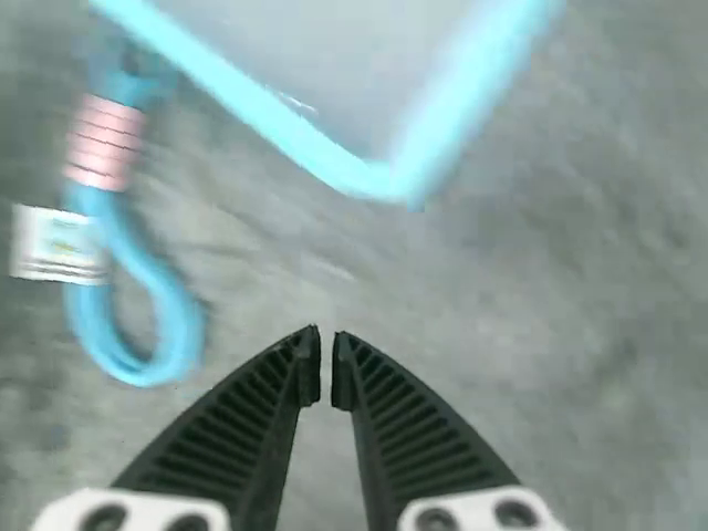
camera depth of the spot at (133, 435) (m) = 0.228
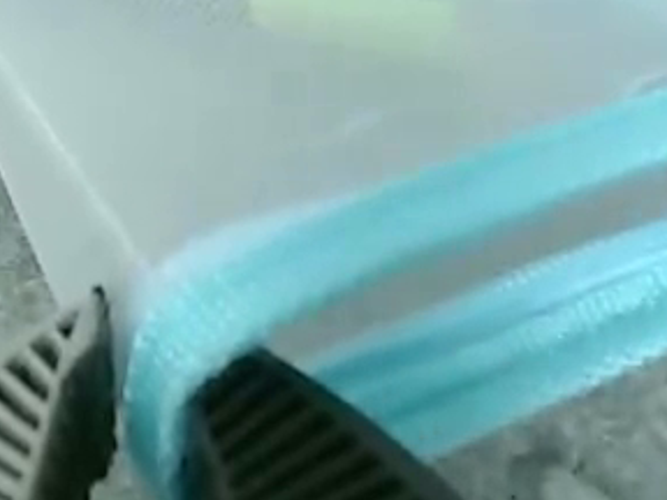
camera depth of the spot at (242, 274) (m) = 0.113
